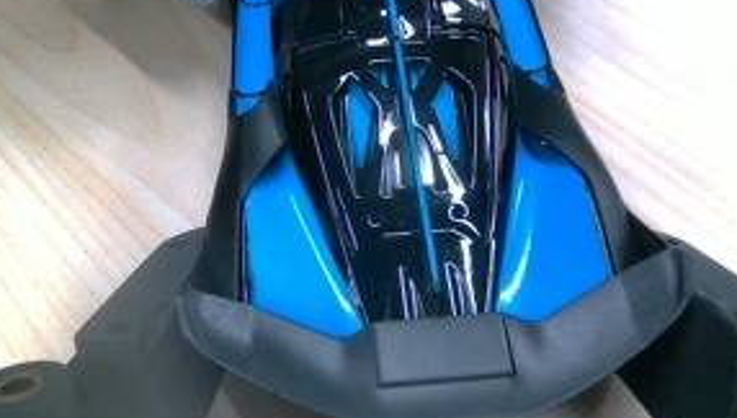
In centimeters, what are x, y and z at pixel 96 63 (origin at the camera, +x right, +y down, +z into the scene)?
(-7.0, -3.7, 14.3)

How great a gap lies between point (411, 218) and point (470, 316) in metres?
0.016

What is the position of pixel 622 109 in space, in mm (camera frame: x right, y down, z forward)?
(60, -23, 133)

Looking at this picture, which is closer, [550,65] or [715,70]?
[550,65]

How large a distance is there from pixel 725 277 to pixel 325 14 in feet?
0.220

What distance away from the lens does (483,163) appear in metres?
0.077

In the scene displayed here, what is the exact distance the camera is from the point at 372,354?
61mm

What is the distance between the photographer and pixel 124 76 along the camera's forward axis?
0.463ft

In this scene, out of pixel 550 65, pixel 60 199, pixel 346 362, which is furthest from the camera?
pixel 60 199

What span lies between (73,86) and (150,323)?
3.92 inches

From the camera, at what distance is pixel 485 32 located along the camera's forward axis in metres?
0.086

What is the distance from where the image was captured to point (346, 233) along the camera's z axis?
0.073 meters

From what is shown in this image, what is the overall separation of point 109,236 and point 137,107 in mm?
36

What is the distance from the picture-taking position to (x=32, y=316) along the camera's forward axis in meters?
0.107

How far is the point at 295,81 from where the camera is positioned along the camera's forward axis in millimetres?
84

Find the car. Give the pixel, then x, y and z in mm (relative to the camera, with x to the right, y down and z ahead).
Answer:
(413, 153), at (6, -7, 76)

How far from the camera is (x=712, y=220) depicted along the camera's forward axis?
117 millimetres

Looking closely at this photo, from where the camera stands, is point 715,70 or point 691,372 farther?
point 715,70
